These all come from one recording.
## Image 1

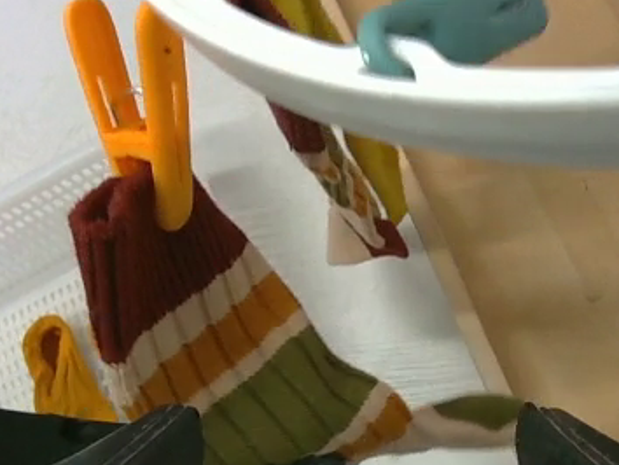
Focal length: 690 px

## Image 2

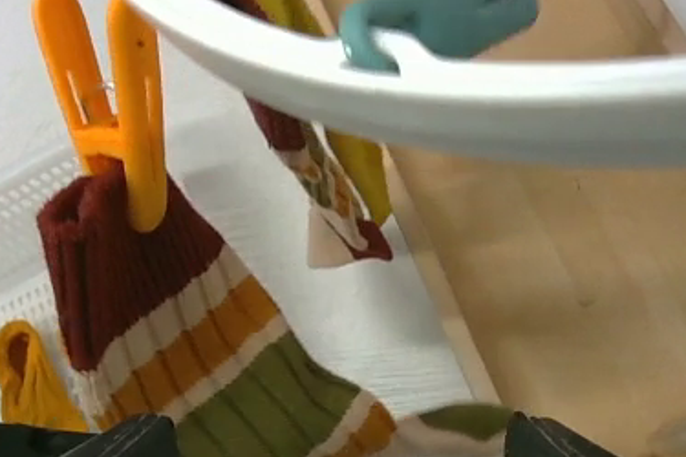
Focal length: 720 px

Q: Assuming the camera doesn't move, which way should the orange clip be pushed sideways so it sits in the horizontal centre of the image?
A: right
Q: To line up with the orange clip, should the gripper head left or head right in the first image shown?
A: left
